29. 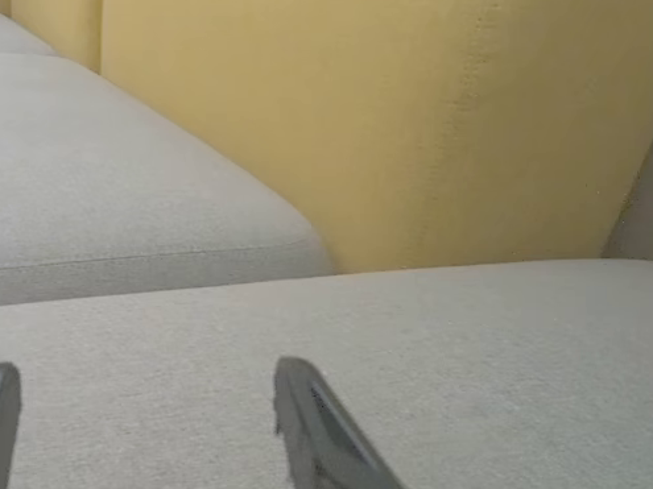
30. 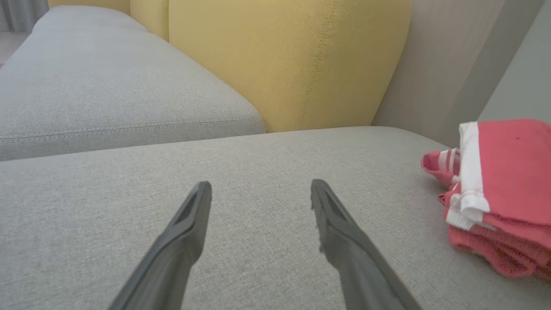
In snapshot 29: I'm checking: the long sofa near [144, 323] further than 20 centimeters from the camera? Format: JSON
{"estimate": true}
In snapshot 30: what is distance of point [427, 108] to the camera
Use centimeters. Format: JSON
{"estimate_cm": 66.8}
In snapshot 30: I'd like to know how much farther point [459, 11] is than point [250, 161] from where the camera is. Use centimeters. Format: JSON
{"estimate_cm": 28.1}
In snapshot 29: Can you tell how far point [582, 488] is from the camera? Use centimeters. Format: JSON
{"estimate_cm": 31.2}
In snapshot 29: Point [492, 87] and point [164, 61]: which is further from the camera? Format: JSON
{"estimate": "point [164, 61]"}
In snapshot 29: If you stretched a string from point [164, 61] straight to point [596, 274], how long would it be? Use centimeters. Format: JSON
{"estimate_cm": 84.2}
